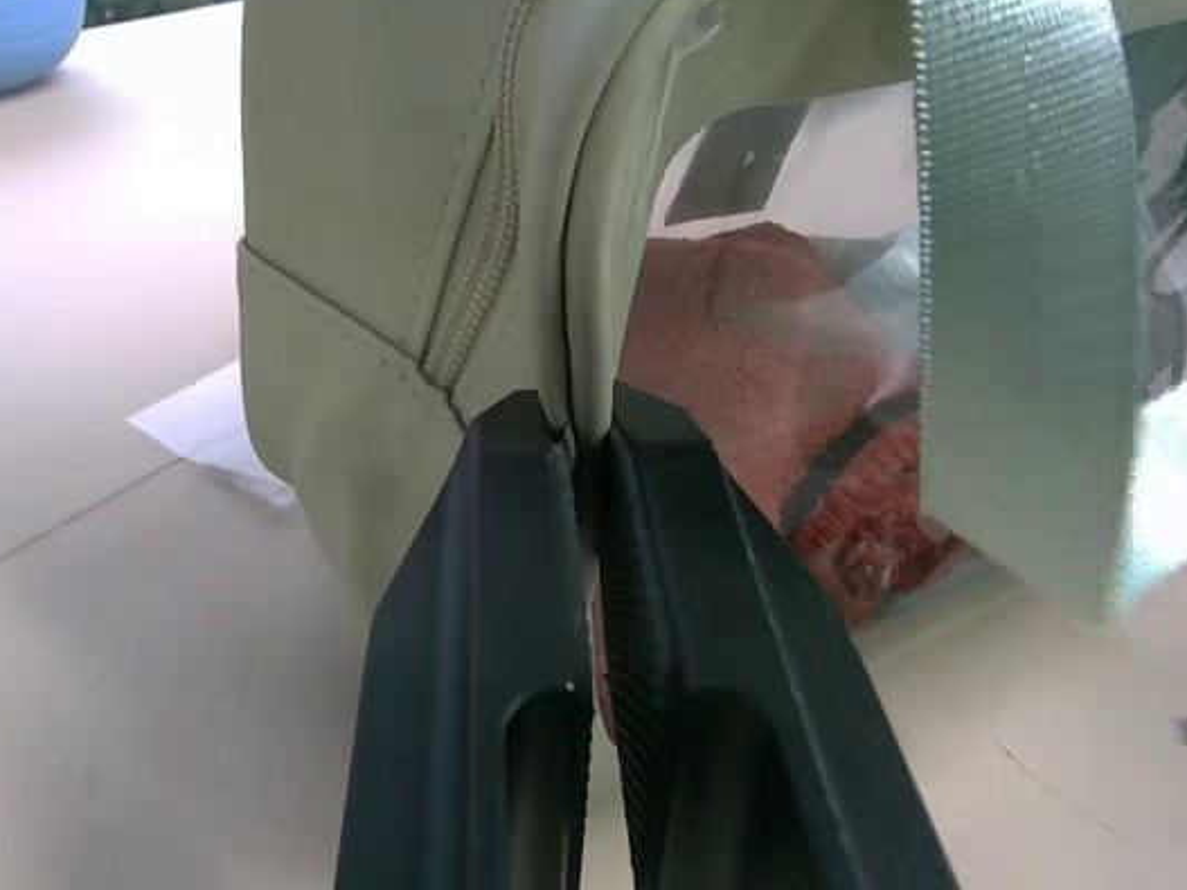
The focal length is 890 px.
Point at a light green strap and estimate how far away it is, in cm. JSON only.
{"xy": [1032, 325], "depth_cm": 8.4}
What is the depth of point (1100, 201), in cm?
8.0
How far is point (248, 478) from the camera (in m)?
0.23
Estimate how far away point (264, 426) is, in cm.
18.8
